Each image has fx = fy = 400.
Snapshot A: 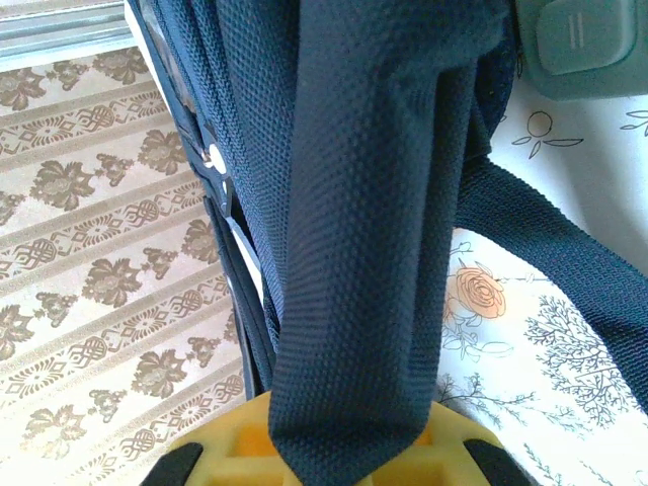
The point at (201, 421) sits 555 millimetres from the camera.
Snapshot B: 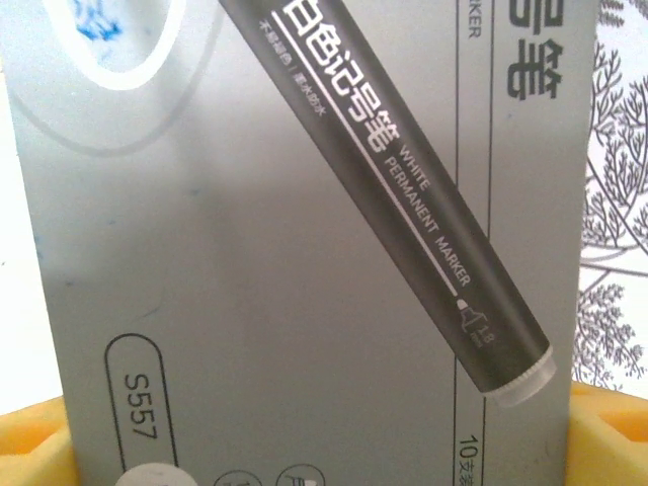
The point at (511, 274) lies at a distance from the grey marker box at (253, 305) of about 41 millimetres.
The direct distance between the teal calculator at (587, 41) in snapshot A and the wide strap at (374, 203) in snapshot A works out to 93 millimetres.
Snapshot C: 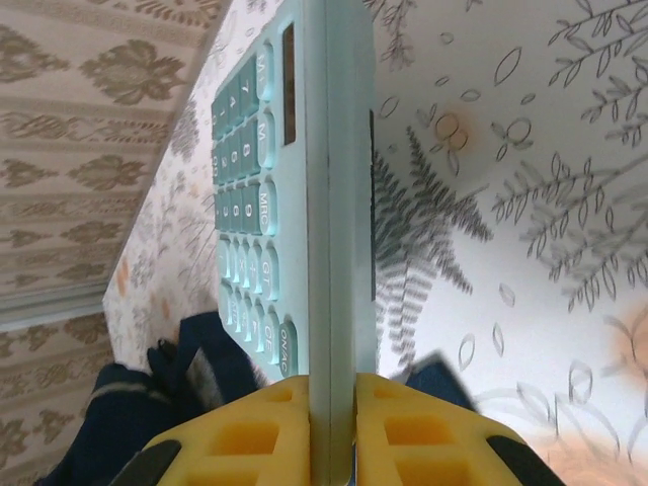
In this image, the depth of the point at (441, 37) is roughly 127 millimetres.
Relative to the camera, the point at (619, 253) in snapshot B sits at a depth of 103 millimetres.
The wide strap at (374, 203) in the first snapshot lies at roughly 52 millimetres from the camera.
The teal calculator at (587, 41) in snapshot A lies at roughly 102 millimetres from the camera.
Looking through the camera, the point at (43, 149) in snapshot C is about 331 millimetres away.
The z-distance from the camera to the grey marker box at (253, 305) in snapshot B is 61 millimetres.
